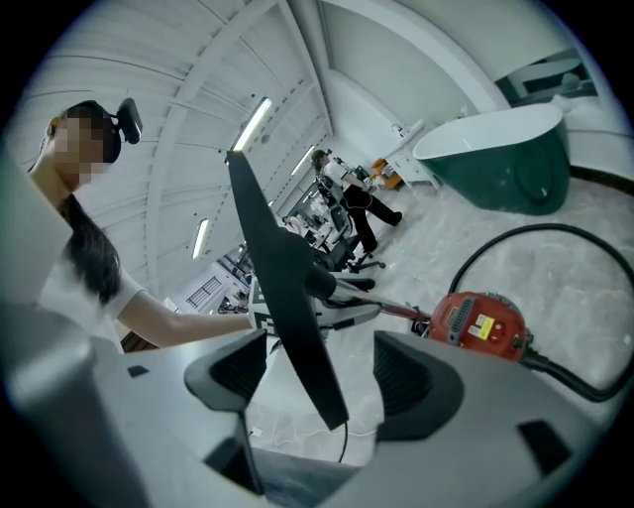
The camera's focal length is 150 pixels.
more remote of the surface at x=403, y=187 and the surface at x=303, y=171	the surface at x=303, y=171
the surface at x=401, y=283 or the surface at x=316, y=293 in front	the surface at x=316, y=293
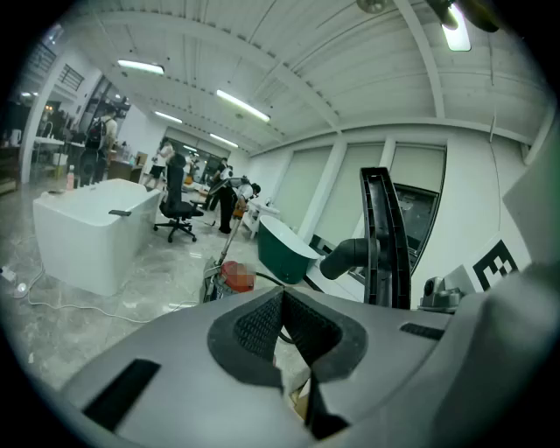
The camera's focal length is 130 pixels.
more remote of the surface at x=179, y=133 and the surface at x=269, y=219	the surface at x=179, y=133
the surface at x=238, y=254 or the surface at x=254, y=155 in front	the surface at x=238, y=254
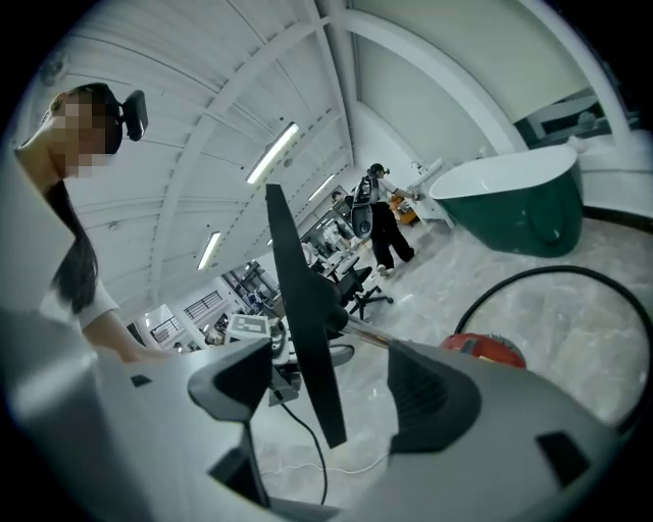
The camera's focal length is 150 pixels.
more remote of the surface at x=259, y=323 and the surface at x=217, y=153	the surface at x=217, y=153
the surface at x=248, y=197 or the surface at x=414, y=249 in front	the surface at x=414, y=249
